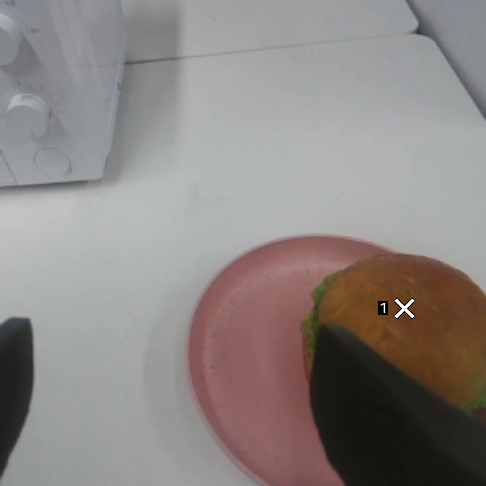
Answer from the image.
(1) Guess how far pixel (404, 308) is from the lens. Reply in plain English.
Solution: About 28.5 centimeters from the camera.
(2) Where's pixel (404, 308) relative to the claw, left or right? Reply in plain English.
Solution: Right, that's it.
